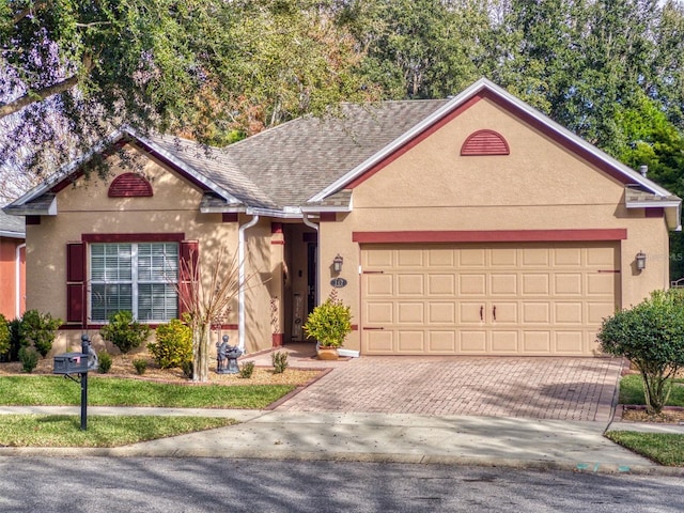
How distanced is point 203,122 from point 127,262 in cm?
507

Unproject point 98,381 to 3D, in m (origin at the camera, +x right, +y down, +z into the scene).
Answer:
(-4.11, 2.10, 16.69)

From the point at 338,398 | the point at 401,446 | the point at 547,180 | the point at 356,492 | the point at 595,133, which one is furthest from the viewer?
the point at 595,133

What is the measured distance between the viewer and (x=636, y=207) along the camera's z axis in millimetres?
18891

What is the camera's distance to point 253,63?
51.2 feet

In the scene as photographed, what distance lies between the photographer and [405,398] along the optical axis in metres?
15.0

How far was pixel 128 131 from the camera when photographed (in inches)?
776

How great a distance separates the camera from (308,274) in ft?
76.4

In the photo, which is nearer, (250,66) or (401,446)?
(401,446)

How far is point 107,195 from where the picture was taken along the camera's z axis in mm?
20734

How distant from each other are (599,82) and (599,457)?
36350 millimetres

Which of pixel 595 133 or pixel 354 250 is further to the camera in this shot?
pixel 595 133

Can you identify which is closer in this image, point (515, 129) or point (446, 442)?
point (446, 442)

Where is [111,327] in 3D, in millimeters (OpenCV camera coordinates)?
(-4634, 1430, 19859)

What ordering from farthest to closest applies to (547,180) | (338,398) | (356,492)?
(547,180)
(338,398)
(356,492)

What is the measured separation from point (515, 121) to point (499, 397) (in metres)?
6.74

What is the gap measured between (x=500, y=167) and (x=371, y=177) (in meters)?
2.61

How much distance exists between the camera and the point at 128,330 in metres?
19.9

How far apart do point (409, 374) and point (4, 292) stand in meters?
13.4

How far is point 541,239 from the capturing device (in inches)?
768

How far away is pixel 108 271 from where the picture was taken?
20719 mm

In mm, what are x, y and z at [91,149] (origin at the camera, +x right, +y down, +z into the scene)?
(-4535, -1943, 17859)

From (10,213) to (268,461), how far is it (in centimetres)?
1175
